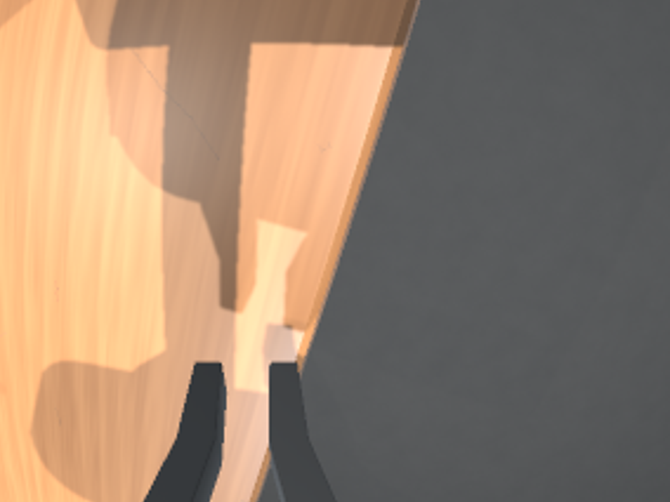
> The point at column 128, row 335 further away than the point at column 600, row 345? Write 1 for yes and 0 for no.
0
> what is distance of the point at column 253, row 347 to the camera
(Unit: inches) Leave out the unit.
5.6
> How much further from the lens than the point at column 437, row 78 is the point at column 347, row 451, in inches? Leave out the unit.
13.3
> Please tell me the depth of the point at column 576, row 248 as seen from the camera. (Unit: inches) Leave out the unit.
38.6
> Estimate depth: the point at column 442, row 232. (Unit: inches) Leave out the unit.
40.0
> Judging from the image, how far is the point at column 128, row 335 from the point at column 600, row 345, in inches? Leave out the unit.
44.2
